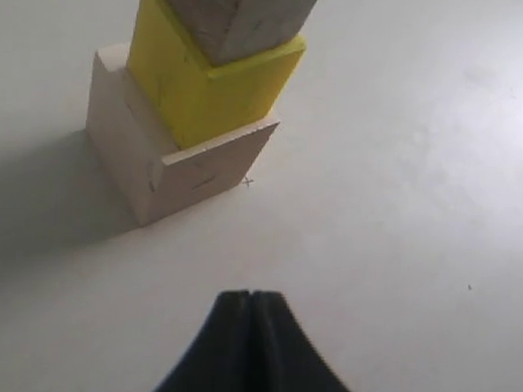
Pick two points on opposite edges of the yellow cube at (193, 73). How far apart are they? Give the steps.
Actual size ≈ 7.9 cm
Opposite edges: (130, 50), (272, 103)
Size in pixels = √((272 − 130)² + (103 − 50)²) = 152 px
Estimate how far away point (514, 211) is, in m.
0.467
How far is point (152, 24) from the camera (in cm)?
27.0
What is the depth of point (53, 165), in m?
0.364
